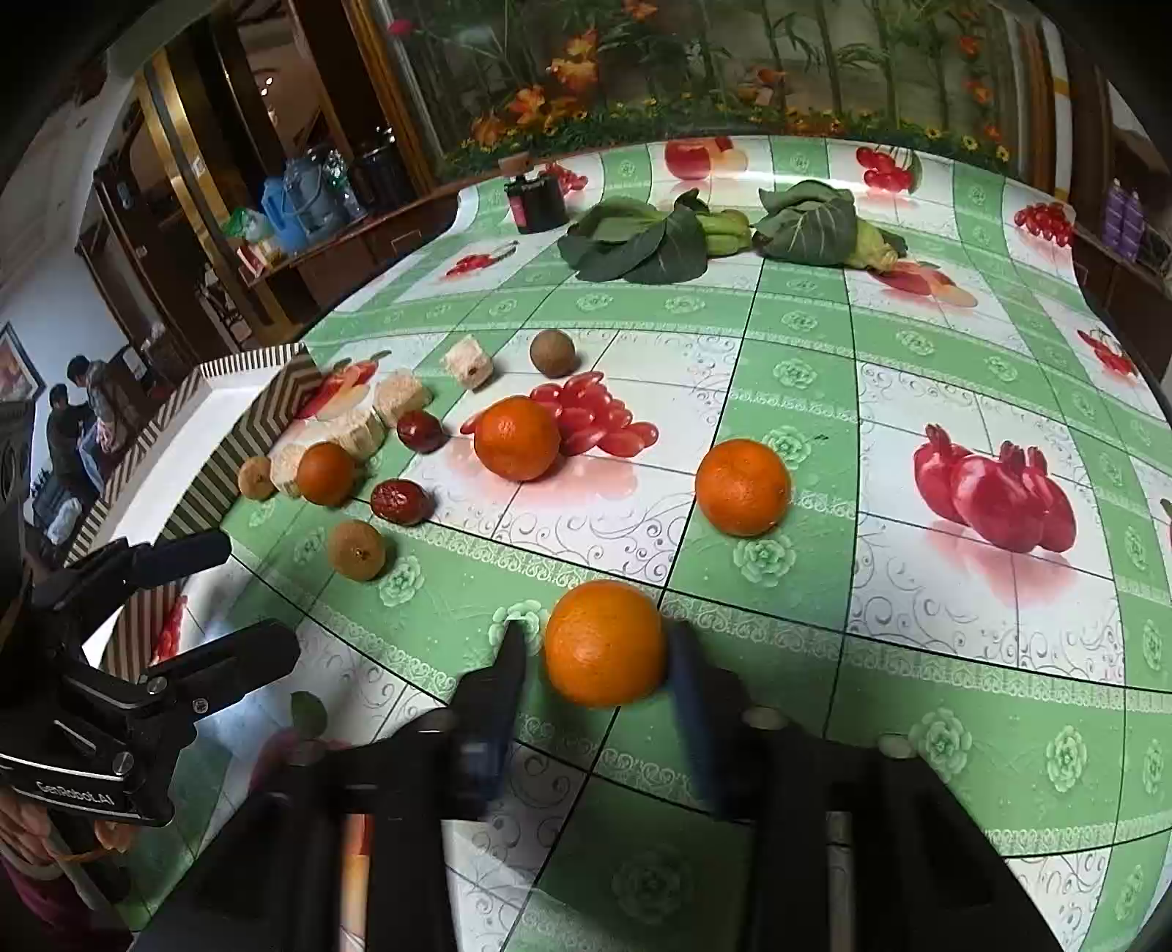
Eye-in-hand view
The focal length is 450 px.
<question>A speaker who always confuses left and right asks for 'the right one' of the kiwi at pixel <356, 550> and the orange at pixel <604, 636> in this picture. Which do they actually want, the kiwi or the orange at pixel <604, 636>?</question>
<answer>the kiwi</answer>
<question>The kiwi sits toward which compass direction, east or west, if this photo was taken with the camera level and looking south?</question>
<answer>east</answer>
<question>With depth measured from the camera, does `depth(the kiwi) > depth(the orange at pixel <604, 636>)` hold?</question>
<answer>yes</answer>
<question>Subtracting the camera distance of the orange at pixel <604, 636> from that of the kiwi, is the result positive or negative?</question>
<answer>positive</answer>
